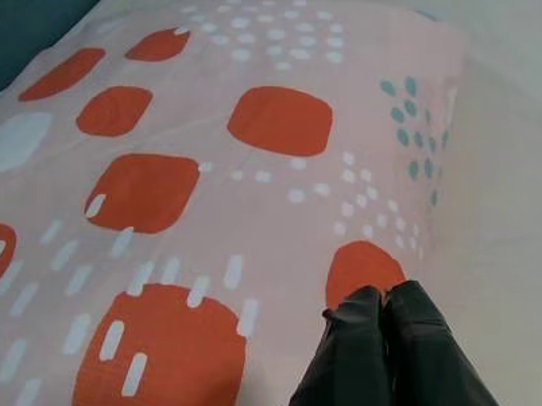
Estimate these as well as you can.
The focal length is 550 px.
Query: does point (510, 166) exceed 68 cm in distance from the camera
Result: no
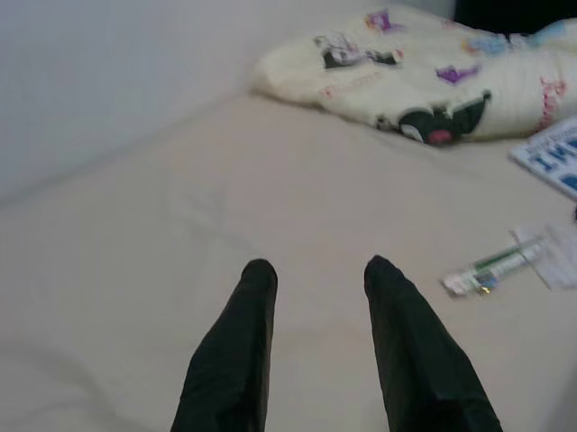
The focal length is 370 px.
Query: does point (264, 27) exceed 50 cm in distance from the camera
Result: yes
